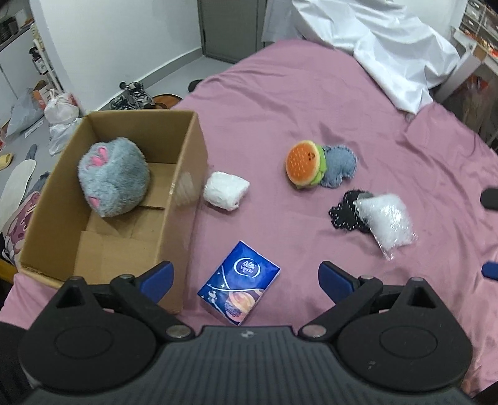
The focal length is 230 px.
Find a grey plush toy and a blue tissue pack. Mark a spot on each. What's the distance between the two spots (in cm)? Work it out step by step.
Grey plush toy: pixel (113, 177), depth ≈ 20.8 cm
Blue tissue pack: pixel (239, 282), depth ≈ 20.9 cm
Difference in the image plane ≈ 16.4 cm
Depth difference = 20.9 - 20.8 = 0.1 cm
Straight-line distance = √(difference in the image plane² + depth difference²) = √(16.4² + 0.1²) = 16.4 cm
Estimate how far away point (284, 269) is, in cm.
22.9
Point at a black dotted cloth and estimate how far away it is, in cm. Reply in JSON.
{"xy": [342, 212], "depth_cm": 24.6}
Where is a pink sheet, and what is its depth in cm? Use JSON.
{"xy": [311, 93], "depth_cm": 36.8}
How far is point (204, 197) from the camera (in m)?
0.252
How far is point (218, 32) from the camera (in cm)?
113.8
